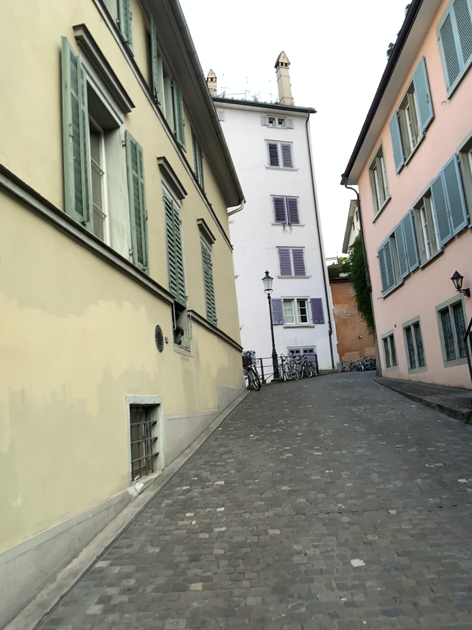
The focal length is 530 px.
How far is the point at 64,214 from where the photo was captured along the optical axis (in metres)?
4.24

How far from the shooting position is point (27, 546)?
315cm

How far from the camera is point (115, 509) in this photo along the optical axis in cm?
453

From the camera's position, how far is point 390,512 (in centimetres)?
427

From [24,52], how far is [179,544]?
3.85m

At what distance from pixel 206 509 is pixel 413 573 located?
193cm

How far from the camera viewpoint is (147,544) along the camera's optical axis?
3.89 m

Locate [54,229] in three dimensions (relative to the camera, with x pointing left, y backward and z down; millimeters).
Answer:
(1403, -4031, -646)

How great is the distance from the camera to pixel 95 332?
459 cm

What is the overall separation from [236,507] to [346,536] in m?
1.14

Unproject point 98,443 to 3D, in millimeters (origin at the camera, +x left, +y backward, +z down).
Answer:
(1169, -4430, 1093)

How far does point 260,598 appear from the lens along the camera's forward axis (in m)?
3.05

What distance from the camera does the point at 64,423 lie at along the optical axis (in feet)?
12.4

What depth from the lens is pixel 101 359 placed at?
15.3ft

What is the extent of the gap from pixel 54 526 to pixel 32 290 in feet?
5.17

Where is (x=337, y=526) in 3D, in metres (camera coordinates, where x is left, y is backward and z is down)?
(-0.76, -4.02, 1.63)

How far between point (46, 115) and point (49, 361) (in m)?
1.98
